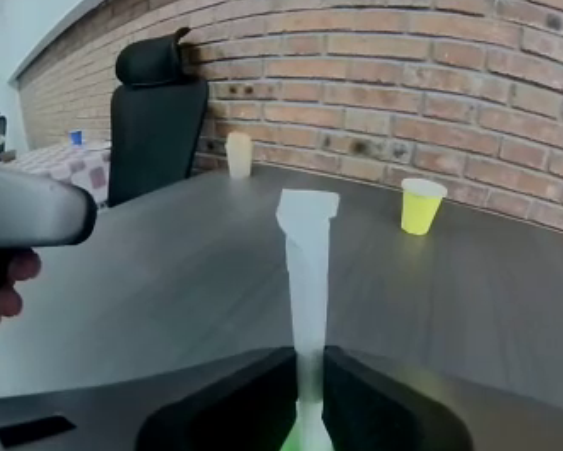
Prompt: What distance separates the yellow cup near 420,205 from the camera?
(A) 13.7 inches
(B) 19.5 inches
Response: A

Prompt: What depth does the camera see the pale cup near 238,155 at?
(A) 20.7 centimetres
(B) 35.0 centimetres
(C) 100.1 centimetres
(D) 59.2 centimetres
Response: D

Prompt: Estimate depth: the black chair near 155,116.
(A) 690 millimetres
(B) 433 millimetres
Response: A

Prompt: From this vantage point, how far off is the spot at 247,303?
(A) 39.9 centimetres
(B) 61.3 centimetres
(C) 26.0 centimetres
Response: C

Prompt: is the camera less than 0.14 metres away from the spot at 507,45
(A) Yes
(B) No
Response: B

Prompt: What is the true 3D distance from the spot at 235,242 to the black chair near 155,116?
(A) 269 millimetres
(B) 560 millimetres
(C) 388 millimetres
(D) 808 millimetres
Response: B

